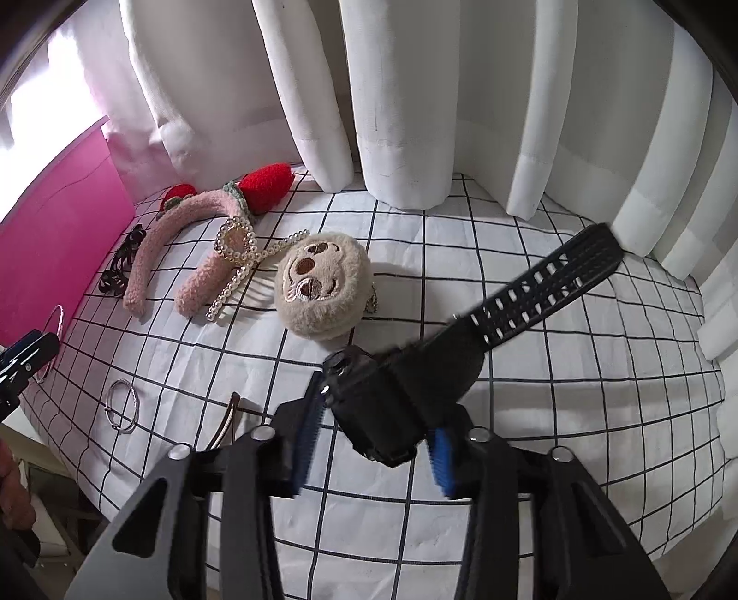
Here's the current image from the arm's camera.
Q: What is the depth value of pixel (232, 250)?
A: about 20 centimeters
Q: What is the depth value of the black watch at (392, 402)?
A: about 10 centimeters
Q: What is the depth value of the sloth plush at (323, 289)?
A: about 16 centimeters
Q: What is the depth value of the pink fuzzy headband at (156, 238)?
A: about 25 centimeters
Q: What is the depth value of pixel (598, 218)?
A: about 24 centimeters
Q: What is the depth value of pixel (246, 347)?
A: about 19 centimeters
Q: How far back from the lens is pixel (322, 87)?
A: about 19 centimeters
